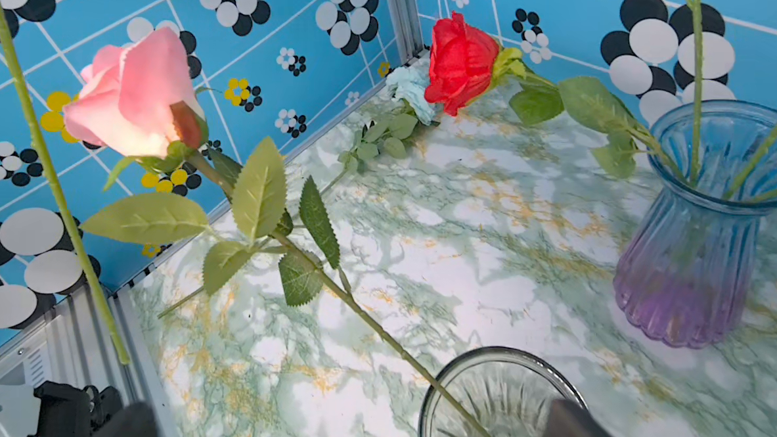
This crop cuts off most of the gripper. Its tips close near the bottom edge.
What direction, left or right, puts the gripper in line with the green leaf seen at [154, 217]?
Left
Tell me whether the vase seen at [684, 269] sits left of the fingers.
No
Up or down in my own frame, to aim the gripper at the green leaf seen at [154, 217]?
Down
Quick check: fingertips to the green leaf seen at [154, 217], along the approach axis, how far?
~12.8 cm
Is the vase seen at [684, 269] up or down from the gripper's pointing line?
Down
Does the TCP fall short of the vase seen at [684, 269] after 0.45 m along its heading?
No
